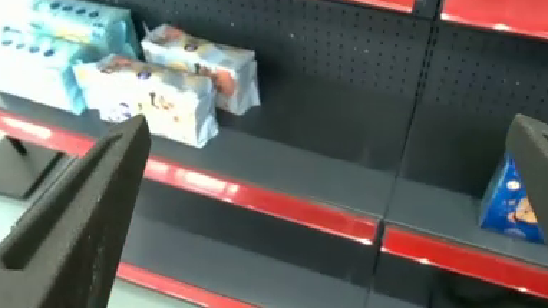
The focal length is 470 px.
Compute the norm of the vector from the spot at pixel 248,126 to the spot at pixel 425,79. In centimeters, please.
Around 32.2 centimeters.
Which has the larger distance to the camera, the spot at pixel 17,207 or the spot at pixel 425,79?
The spot at pixel 17,207.
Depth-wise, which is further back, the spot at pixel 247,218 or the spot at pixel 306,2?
The spot at pixel 247,218.
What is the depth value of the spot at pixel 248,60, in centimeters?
Around 80.3 centimeters.
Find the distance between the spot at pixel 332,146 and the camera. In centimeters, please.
Around 78.6 centimeters.
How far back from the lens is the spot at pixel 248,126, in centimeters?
Around 82.3 centimeters.
